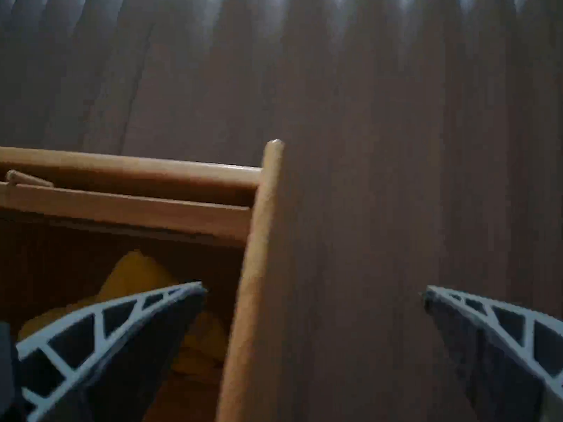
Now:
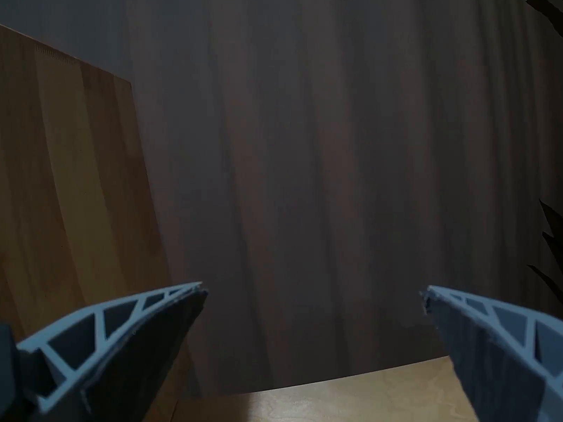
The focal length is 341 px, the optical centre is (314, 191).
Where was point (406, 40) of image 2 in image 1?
[496, 198]
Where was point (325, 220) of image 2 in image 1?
[394, 344]
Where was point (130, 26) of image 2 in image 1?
[267, 135]
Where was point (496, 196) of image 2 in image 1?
hidden
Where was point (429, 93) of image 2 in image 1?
[510, 248]
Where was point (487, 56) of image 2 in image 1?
out of view
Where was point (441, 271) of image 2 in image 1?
hidden
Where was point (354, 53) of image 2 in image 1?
[449, 200]
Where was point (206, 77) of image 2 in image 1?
[319, 191]
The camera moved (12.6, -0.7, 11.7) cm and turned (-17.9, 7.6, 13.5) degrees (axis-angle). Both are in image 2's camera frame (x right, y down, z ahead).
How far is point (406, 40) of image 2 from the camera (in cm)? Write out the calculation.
Same point in image 1: (496, 198)
Lens distortion: too large to triangulate
Depth ≈ 89.6 cm
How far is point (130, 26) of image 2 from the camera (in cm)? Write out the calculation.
Same point in image 1: (267, 135)
Lens distortion: too large to triangulate
Depth ≈ 86.1 cm
